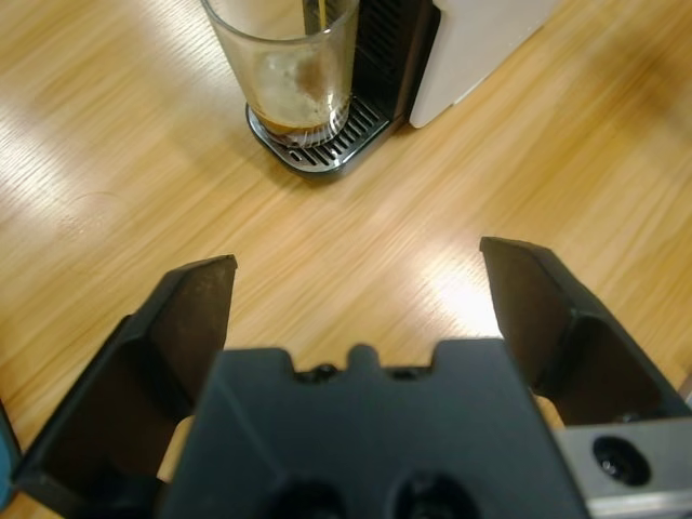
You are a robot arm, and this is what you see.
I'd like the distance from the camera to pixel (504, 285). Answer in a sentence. I'd estimate 10.6 centimeters.
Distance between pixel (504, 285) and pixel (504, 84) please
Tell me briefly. Around 23.8 centimeters, point to point.
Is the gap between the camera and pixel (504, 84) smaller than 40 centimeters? yep
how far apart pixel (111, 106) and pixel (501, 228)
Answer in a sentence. I get 30.7 centimeters.
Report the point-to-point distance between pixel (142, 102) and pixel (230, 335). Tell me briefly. Somewhere around 19.0 centimeters.
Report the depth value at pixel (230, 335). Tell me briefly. 21.7 centimeters, roughly.
